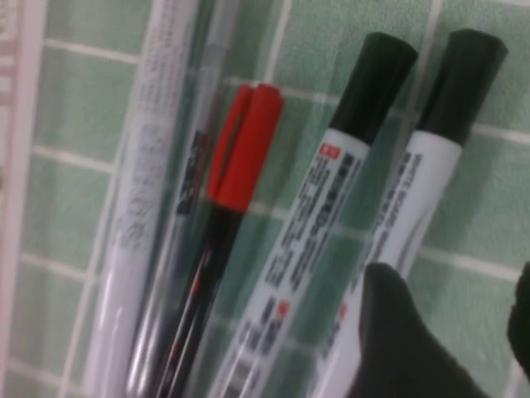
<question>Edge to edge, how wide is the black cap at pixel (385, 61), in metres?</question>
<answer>Somewhere near 0.015m.</answer>
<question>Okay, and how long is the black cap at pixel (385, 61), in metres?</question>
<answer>Roughly 0.032m.</answer>
